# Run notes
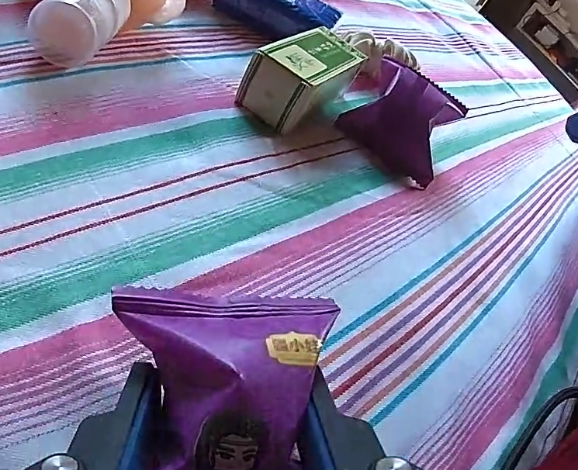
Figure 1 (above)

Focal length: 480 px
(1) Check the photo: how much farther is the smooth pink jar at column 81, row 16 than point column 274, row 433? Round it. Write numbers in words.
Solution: three inches
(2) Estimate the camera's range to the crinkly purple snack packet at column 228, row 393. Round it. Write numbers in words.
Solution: four inches
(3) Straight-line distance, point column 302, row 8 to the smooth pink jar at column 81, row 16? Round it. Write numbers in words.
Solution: five inches
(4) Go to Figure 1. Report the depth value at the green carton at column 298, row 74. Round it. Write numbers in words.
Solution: eight inches
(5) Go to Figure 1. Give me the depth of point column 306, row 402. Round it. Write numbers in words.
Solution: four inches
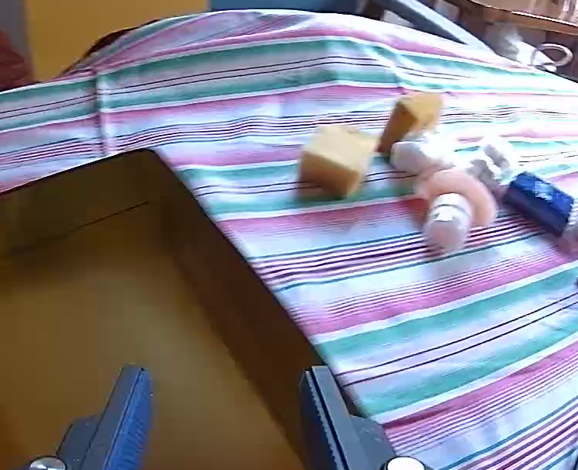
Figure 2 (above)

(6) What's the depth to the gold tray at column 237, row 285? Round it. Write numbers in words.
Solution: eleven inches
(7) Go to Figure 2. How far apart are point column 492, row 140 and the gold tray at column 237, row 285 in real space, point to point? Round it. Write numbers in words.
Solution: twelve inches
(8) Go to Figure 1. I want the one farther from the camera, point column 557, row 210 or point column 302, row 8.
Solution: point column 557, row 210
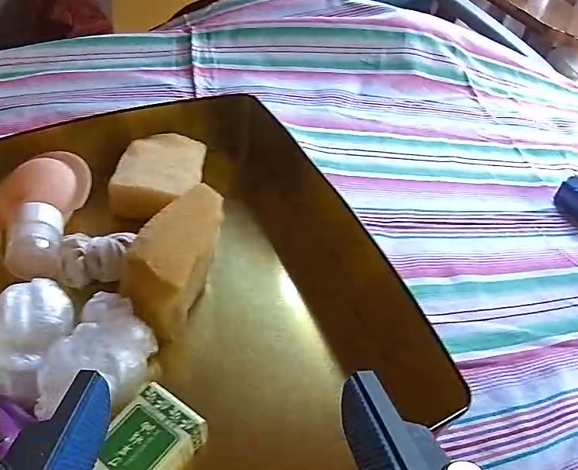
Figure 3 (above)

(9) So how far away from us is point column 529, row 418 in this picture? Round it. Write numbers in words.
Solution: ten inches
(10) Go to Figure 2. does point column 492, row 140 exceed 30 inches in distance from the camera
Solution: no
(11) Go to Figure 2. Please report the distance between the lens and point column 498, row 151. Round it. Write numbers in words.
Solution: seventeen inches
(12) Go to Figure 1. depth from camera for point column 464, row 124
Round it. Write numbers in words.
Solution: thirteen inches
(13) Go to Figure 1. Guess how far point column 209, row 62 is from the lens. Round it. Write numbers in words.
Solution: nine inches
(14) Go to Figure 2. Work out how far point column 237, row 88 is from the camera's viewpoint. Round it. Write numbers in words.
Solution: nineteen inches
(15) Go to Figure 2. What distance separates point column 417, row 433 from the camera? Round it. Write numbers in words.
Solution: ten inches
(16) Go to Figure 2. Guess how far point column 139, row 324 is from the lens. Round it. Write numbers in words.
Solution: eleven inches
